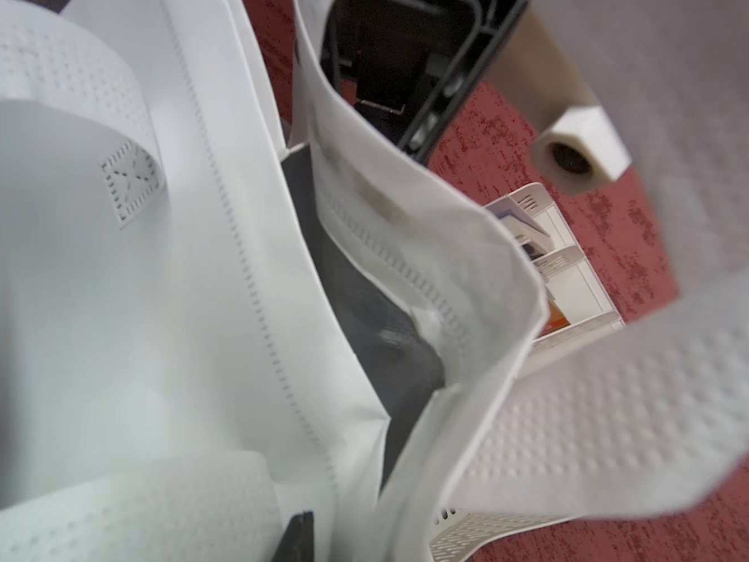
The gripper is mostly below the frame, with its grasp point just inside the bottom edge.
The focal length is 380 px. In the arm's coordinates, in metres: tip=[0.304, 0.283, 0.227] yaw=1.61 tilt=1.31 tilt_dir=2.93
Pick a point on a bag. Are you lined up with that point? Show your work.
Bag: pixel (98, 394)
Going straight down, the gripper lands at: (338, 536)
Gap right in the picture ≈ -0.058 m
Gap up in the picture ≈ 0.033 m
Picture right, in the arm's axes = (cos(yaw), sin(yaw)) = (cos(1.61), sin(1.61)) = (-0.039, 0.999)
Picture up, in the arm's axes = (-sin(yaw), cos(yaw)) = (-0.999, -0.039)
Move = gap right · picture right + gap up · picture up = -0.058 · (-0.039, 0.999) + 0.033 · (-0.999, -0.039) = (-0.031, -0.059) m
Target = tip + move = (0.304, 0.283) + (-0.031, -0.059) = (0.273, 0.224) m
Distance to move = √((-0.031)² + (-0.059)²) = 0.067 m
Lined up (within 0.02 m)? 0.067 ≥ 0.02, so no
